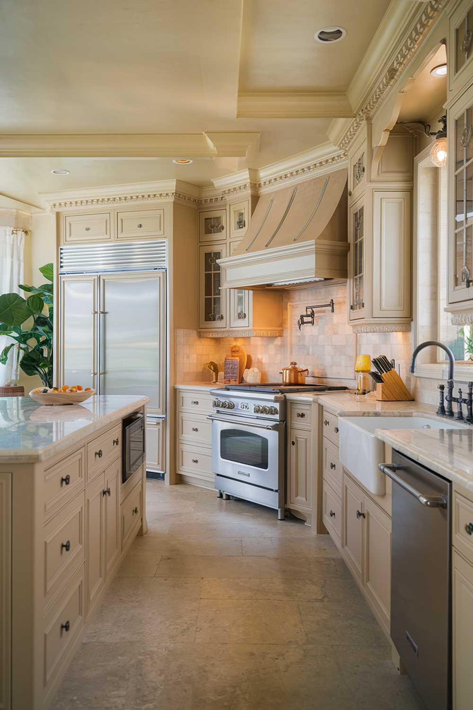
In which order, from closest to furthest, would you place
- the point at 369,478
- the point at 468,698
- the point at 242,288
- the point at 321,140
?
the point at 468,698, the point at 369,478, the point at 321,140, the point at 242,288

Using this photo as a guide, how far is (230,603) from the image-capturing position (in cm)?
268

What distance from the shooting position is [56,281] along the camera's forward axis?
5652 millimetres

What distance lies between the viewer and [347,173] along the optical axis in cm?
414

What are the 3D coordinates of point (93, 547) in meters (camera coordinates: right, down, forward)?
(-0.67, 0.90, 2.45)

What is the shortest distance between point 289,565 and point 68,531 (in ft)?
5.21

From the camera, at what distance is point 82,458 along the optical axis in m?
2.27

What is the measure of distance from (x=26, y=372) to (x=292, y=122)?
4.23 m

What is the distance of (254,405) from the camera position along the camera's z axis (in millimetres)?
4254

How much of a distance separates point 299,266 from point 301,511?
1.90m

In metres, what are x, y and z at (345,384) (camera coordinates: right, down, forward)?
(0.93, 0.25, 4.46)

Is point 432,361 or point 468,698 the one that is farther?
point 432,361

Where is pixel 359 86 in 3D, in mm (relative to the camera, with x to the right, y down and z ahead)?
(766, -1665, 3238)

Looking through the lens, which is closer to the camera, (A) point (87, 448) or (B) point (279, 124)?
(A) point (87, 448)

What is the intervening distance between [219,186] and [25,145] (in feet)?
6.07

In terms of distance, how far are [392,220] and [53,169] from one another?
10.2 ft

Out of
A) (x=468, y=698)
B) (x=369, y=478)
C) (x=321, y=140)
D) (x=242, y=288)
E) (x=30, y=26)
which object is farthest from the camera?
(x=242, y=288)

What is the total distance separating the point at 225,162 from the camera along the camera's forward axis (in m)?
4.32

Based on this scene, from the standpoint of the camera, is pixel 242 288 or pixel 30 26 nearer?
pixel 30 26

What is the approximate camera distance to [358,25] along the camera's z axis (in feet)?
8.92

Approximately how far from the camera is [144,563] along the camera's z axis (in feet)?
10.5

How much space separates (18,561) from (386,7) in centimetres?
293

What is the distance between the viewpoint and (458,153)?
2.06 m
